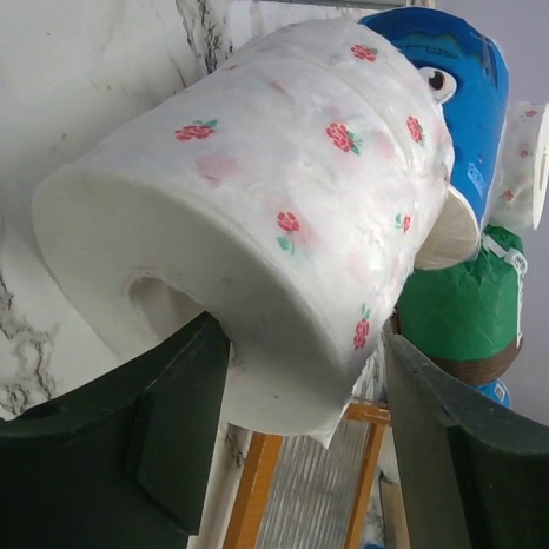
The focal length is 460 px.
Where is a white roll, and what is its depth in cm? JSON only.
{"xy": [272, 200], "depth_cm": 11.3}
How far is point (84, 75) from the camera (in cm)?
15.9
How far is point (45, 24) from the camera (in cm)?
14.6
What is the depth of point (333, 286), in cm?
12.0
